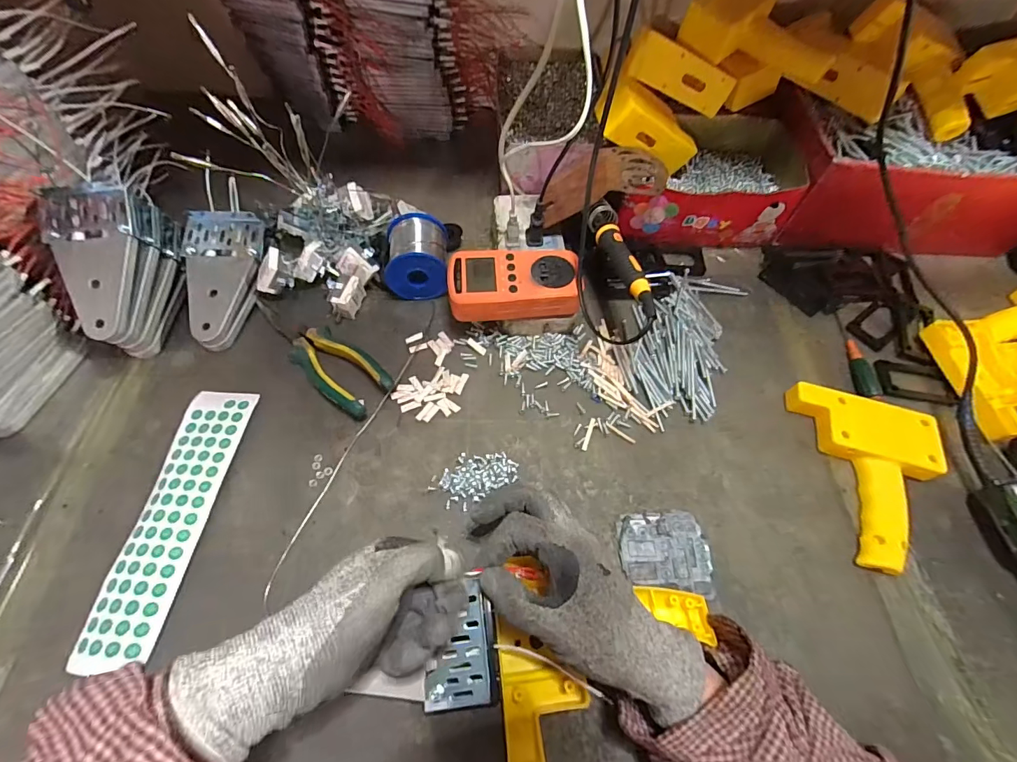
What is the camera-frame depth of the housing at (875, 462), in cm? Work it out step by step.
Edges: (810, 383), (898, 575)
True size across the line of sight ≈ 19.2 cm
Size in the image = sqrt((898 - 810)^2 + (575 - 383)^2) = 211 px
Focal length ≈ 440 px
Distance from the camera = focal length * true size / size in the image = 440 * 19.2 / 211 = 40.0 cm
